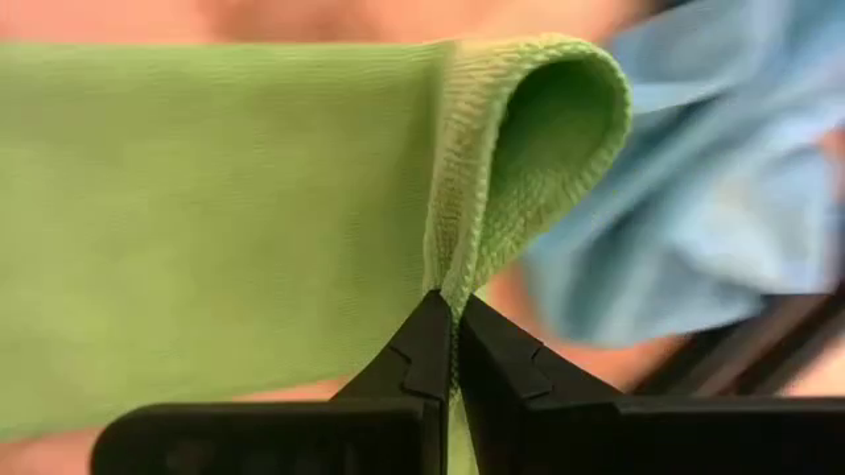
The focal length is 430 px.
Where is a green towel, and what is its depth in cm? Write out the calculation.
Position in the image: (254, 189)
Opposite edges: (310, 46), (316, 379)
Size in the image = √((316 − 310)² + (379 − 46)²) = 333 px
Actual size ≈ 14.8 cm
Depth = focal length × actual size ÷ size in the image = 430 × 14.8 ÷ 333 = 19.1 cm
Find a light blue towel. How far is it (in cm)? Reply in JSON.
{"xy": [700, 231], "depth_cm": 20.0}
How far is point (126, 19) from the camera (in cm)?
15.4
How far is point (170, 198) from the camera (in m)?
0.17
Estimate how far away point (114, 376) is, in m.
0.18
